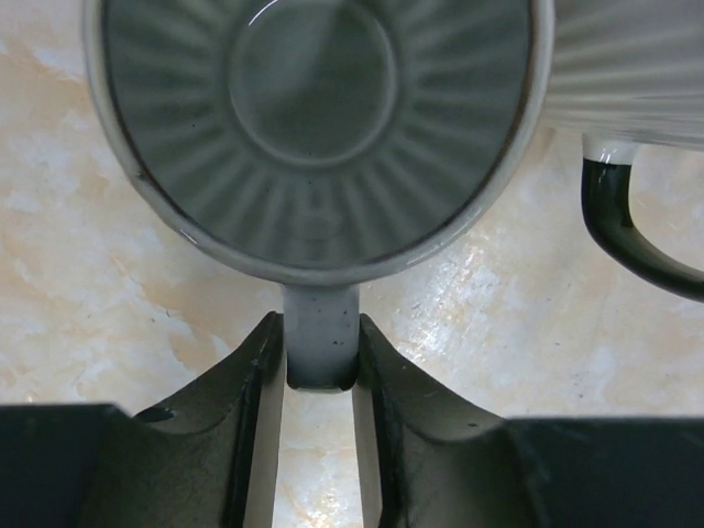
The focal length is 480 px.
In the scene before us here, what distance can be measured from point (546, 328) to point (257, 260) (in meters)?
0.140

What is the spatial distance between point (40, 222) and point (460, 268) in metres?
0.155

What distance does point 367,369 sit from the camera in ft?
0.338

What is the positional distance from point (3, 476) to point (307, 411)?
0.173 m

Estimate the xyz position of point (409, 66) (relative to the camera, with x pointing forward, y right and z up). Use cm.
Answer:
(13.6, 1.6, 5.6)

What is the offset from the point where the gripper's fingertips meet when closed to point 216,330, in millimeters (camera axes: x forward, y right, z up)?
(32, -41, -6)

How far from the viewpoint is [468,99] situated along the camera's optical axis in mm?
108

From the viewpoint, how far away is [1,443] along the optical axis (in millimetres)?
31

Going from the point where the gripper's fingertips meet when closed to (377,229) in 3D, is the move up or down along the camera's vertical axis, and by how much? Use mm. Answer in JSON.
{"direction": "up", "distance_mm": 27}

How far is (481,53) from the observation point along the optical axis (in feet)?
0.340

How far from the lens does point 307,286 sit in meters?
0.109

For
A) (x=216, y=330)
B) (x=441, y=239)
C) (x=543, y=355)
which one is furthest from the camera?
(x=543, y=355)

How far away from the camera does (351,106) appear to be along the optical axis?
0.496 feet

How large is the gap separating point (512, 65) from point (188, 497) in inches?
3.64

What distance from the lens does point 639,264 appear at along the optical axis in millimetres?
126

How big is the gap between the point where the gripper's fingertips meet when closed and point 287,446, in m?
0.079

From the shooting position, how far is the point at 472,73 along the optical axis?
0.349 feet

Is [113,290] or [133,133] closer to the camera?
[133,133]

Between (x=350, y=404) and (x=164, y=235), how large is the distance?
0.100 metres

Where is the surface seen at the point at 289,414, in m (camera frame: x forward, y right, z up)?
(0.196, -0.026, -0.062)

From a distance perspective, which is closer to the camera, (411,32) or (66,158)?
(411,32)

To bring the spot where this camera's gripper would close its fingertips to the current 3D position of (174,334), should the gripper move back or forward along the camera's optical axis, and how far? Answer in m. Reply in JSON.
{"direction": "forward", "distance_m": 0.030}

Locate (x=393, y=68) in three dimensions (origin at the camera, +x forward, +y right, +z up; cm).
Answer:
(14.6, 1.2, 6.0)

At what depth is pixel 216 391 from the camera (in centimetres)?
8.4

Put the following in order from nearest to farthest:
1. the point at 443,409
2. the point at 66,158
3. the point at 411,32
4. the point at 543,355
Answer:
1. the point at 443,409
2. the point at 411,32
3. the point at 66,158
4. the point at 543,355

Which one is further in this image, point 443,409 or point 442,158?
point 442,158

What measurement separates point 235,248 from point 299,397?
0.111 m
